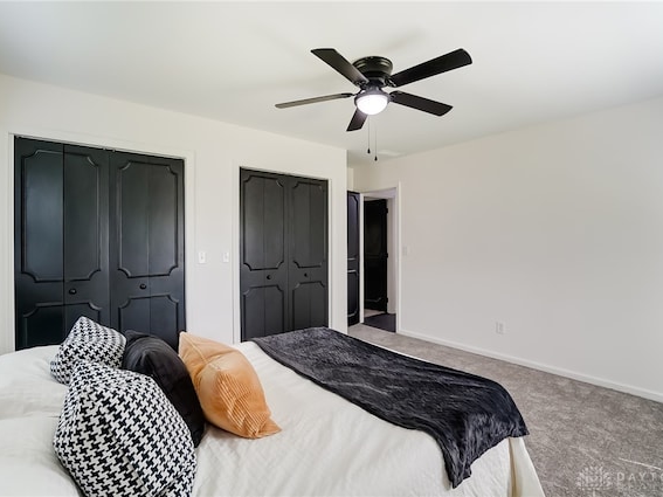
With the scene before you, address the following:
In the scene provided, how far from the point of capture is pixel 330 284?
4.23 metres

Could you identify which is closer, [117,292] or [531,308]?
[117,292]

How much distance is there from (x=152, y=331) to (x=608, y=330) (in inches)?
159

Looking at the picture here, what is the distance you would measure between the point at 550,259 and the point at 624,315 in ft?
2.41

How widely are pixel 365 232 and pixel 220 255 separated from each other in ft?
11.2

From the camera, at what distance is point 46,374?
135 centimetres

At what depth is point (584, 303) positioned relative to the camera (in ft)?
10.2

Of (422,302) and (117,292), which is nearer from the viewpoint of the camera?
(117,292)

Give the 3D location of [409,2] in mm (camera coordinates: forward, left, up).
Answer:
(1634, -382, 1197)

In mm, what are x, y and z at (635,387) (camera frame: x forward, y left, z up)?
(2815, -2557, -1170)

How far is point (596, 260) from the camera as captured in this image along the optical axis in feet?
9.91

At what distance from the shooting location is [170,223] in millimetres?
3062

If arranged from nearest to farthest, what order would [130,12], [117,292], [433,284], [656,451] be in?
[130,12] → [656,451] → [117,292] → [433,284]

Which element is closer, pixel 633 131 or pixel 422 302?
pixel 633 131

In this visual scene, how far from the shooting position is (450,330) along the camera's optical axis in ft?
13.6

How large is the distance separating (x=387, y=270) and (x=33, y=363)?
5170 mm

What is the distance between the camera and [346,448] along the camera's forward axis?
117cm

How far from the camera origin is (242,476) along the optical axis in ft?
3.37

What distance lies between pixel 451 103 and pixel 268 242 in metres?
2.26

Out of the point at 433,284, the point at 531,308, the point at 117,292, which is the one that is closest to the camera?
the point at 117,292

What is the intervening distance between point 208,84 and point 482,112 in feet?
7.73

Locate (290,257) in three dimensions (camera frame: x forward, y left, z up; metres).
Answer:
(3.91, 0.48, -0.11)

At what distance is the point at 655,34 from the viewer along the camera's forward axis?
1.88m
